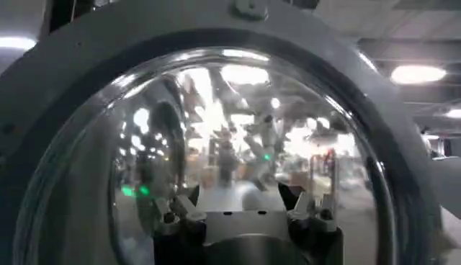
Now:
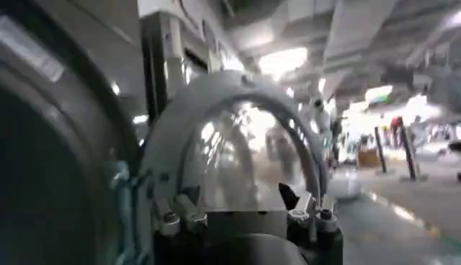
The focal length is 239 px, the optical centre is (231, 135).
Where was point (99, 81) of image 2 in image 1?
out of view
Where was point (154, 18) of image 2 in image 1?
out of view
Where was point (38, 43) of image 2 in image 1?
out of view
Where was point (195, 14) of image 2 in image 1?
out of view
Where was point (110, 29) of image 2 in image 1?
out of view
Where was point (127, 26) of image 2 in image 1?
out of view
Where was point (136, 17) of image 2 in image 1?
out of view
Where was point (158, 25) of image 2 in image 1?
out of view
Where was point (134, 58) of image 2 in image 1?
out of view
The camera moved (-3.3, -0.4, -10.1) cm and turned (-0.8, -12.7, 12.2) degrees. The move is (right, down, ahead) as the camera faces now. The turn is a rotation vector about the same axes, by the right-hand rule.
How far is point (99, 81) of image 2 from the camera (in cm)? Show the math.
Same point in image 1: out of view, so can't triangulate
Depth ≈ 34.8 cm
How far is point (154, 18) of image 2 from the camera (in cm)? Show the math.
Same point in image 1: out of view, so can't triangulate
Depth ≈ 59.5 cm
